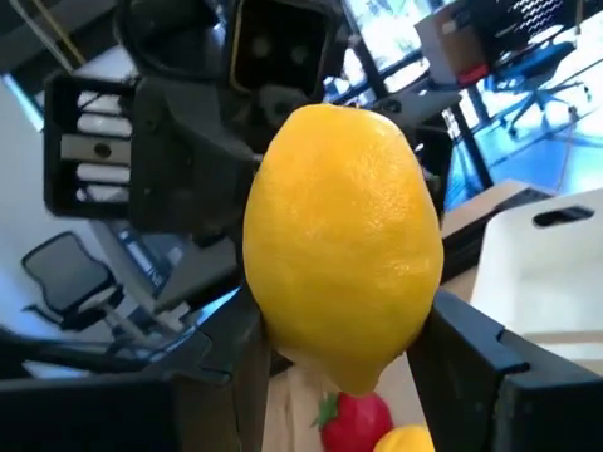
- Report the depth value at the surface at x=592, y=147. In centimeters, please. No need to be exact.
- 234cm
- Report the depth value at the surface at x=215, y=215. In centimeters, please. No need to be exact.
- 12cm
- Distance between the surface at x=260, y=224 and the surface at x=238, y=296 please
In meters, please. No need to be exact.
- 0.02m
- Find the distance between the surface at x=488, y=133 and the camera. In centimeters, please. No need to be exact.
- 339cm
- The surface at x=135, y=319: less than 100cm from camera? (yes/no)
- No
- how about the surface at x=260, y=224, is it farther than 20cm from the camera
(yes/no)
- No
